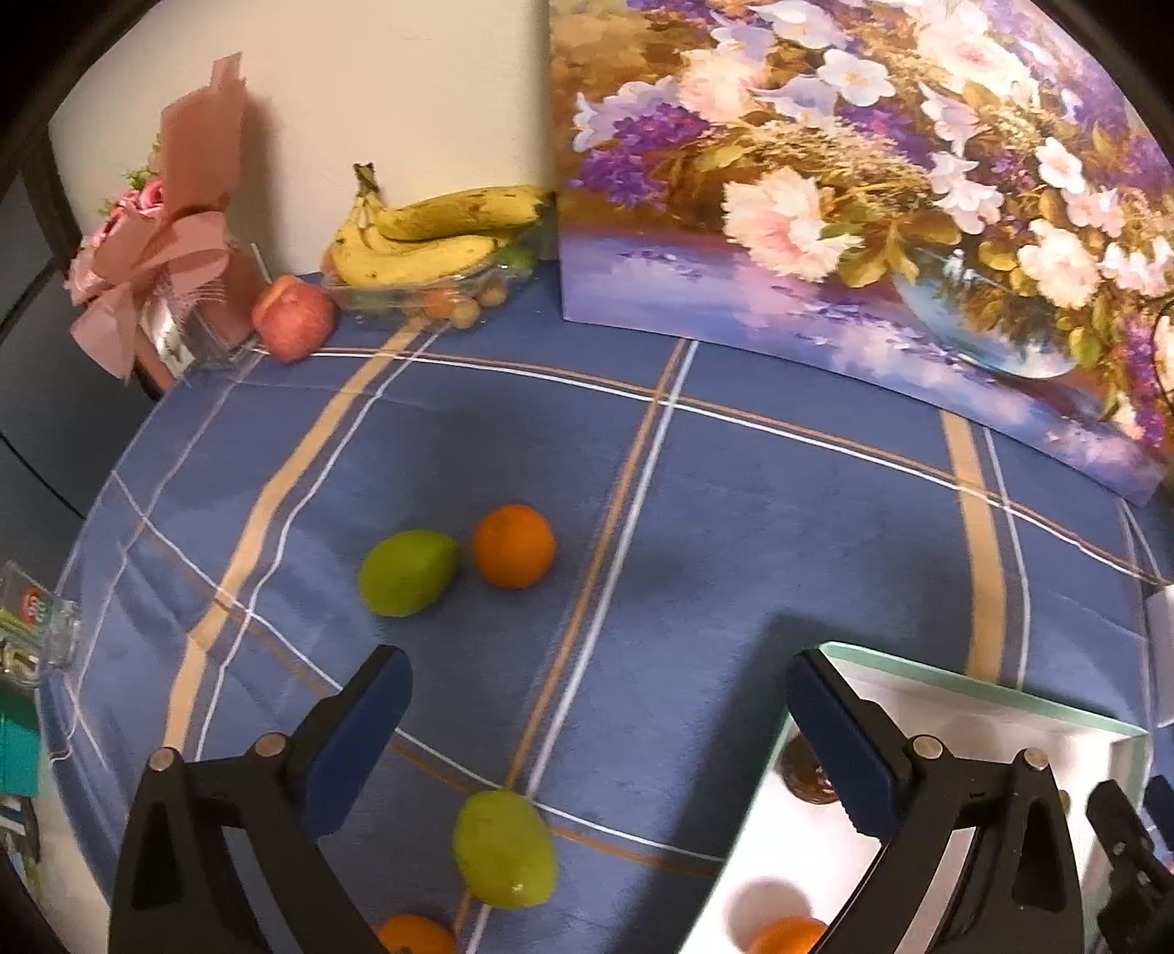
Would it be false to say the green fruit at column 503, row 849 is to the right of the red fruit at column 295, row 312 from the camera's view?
no
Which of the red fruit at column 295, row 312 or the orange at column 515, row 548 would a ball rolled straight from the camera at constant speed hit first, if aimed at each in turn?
the orange
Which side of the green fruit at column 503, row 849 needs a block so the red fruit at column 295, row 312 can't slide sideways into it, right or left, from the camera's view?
left
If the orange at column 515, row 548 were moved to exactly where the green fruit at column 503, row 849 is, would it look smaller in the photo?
no
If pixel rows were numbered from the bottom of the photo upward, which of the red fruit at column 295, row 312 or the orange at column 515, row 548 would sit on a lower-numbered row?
the orange
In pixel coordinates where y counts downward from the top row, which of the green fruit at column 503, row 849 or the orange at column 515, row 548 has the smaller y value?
the orange
